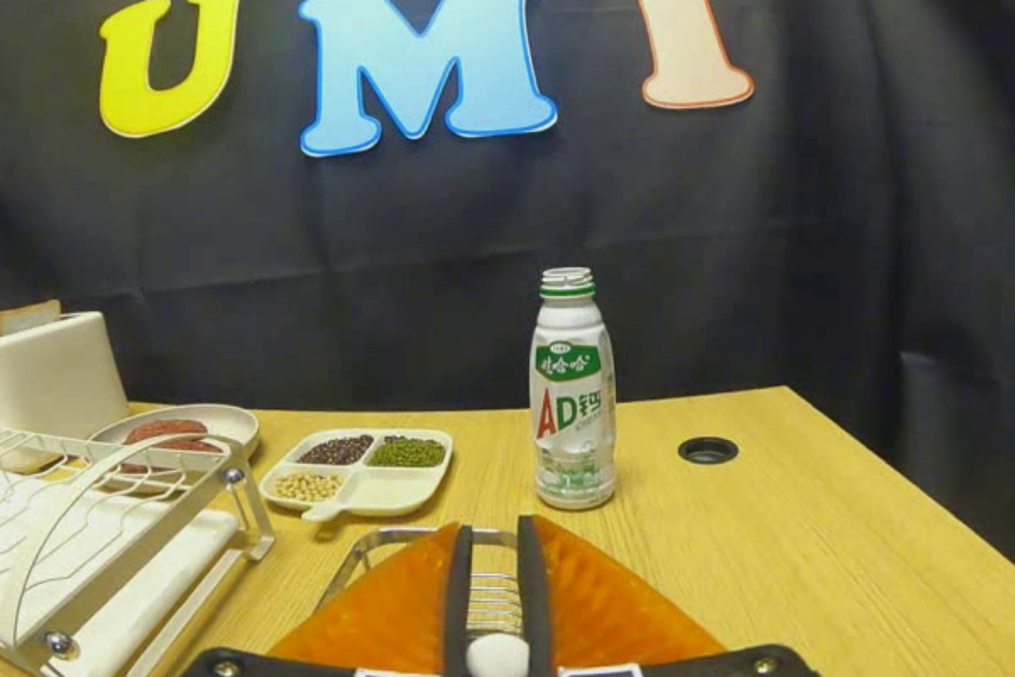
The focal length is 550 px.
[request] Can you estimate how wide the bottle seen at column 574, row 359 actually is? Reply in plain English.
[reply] Looks like 2.2 inches.
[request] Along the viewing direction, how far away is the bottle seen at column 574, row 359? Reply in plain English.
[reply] 14.1 inches.
